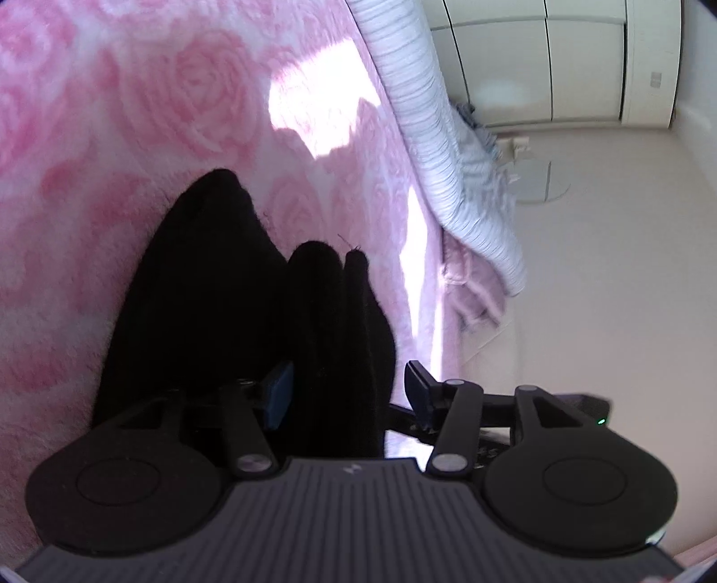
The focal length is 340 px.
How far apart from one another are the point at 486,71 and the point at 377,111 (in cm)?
181.7

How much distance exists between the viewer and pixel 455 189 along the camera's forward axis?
82.2 cm

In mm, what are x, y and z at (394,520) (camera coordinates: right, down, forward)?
(7, 39, 45)

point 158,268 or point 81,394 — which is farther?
point 158,268

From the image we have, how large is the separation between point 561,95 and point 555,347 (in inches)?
68.63

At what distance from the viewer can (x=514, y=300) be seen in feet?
4.572

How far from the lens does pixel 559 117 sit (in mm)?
1887

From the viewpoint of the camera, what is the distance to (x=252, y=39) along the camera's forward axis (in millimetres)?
205

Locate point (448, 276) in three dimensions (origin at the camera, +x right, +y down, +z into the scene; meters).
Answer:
(0.311, -0.032, 1.038)

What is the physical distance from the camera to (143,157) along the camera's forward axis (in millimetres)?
119

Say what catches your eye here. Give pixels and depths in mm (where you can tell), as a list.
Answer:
- striped quilt (426, 121): 642 mm
- black cloth (233, 323)

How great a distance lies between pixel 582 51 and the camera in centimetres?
135.8

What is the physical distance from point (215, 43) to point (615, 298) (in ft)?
6.244

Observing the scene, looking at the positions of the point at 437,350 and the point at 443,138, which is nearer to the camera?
the point at 443,138

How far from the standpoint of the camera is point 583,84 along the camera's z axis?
1.585 m

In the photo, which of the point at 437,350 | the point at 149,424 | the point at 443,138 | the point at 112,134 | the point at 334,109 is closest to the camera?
the point at 149,424

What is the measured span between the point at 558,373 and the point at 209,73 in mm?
1658

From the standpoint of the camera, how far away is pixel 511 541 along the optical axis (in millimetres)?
37
